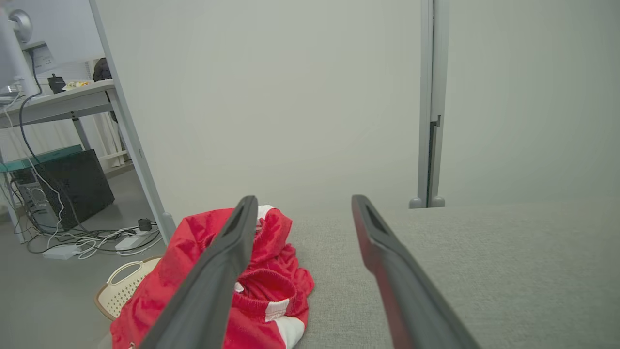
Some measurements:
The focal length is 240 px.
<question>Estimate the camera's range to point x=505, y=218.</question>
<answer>39.7 cm</answer>
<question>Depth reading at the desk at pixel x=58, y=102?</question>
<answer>95.7 cm</answer>
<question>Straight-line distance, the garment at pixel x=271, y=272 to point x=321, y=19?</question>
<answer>69.2 cm</answer>
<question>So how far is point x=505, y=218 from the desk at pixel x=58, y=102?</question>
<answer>157.7 cm</answer>
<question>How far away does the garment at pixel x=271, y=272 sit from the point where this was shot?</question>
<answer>26.3 cm</answer>
